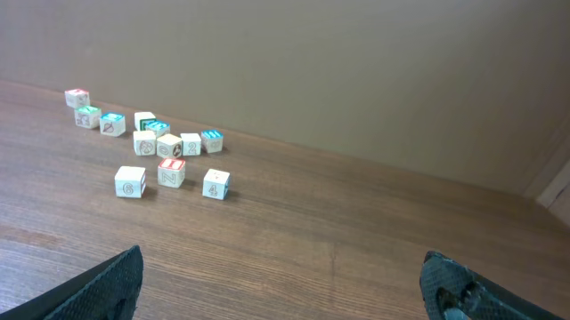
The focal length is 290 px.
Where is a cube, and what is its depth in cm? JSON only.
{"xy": [129, 177], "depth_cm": 36.3}
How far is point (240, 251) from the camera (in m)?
0.331
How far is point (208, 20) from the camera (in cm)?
54.1
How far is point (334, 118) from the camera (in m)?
0.603
